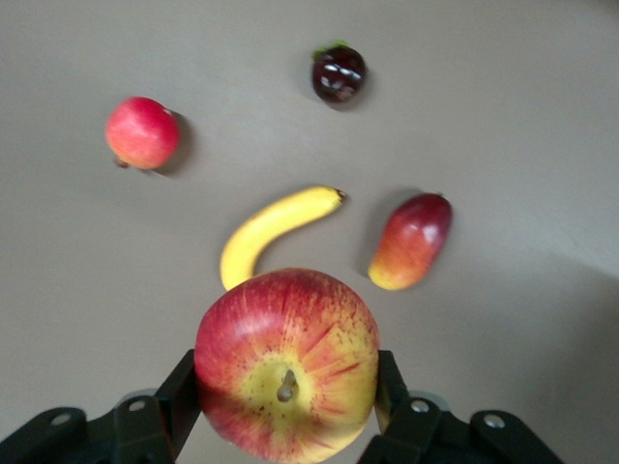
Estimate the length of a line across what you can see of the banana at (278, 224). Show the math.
Actual size ~ 16.3 cm
Opposite edges: (220, 271), (327, 186)
Size in pixels = sqrt((327 - 220)**2 + (271 - 186)**2) = 137 px
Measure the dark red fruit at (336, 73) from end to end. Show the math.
Actual size ~ 5.7 cm
Opposite edges: (312, 73), (366, 73)
Size in pixels = 366 - 312 = 54 px
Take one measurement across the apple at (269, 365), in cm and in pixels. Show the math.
Actual size ~ 6.7 cm
Opposite edges: (194, 365), (376, 365)
Size in pixels = 376 - 194 = 182 px
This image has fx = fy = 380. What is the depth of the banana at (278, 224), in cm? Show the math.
Distance = focal length * actual size / size in pixels = 380 * 16.3 / 137 = 45.2 cm
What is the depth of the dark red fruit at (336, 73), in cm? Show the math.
Distance = focal length * actual size / size in pixels = 380 * 5.7 / 54 = 40.1 cm
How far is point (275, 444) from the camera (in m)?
0.130
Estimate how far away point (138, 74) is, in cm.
46.3
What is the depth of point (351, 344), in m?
0.129
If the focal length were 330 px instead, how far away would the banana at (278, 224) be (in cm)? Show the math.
Distance = focal length * actual size / size in pixels = 330 * 16.3 / 137 = 39.3 cm
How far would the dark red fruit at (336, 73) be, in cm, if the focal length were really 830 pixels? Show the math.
Distance = focal length * actual size / size in pixels = 830 * 5.7 / 54 = 87.6 cm
